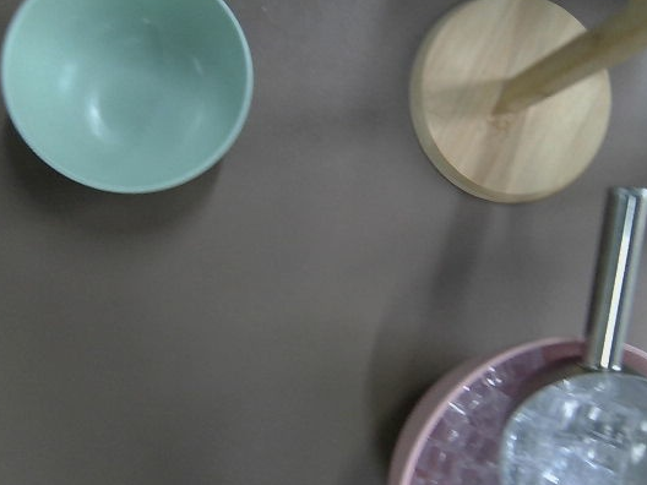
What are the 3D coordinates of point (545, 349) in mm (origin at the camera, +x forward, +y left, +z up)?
(333, -129, -62)

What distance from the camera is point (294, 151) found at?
382 millimetres

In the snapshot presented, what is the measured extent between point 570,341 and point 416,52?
0.215m

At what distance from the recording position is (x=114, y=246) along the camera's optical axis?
0.360 metres

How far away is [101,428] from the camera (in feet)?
1.168

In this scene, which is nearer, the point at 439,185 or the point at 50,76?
the point at 50,76

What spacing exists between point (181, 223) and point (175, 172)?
35mm

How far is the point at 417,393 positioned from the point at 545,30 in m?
0.269

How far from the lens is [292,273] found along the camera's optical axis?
0.380 m

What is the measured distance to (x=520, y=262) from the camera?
1.345 ft

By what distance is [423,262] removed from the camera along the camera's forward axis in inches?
15.61

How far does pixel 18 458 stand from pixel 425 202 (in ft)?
1.033

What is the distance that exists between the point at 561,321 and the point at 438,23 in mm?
229

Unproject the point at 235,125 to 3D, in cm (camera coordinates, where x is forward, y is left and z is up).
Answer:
(35.0, 5.4, 7.2)

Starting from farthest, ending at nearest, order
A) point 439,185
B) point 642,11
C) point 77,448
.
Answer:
1. point 439,185
2. point 77,448
3. point 642,11

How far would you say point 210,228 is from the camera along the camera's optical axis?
0.371 metres

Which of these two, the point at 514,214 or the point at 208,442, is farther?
the point at 514,214

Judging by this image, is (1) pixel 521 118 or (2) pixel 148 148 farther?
(1) pixel 521 118

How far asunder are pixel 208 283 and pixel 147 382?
76 mm

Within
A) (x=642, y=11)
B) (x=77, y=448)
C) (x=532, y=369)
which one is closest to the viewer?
(x=642, y=11)

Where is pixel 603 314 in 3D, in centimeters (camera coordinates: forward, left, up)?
(31.5, -15.3, -3.9)

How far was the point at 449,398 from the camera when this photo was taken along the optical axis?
0.304 m

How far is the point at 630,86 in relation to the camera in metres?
0.429
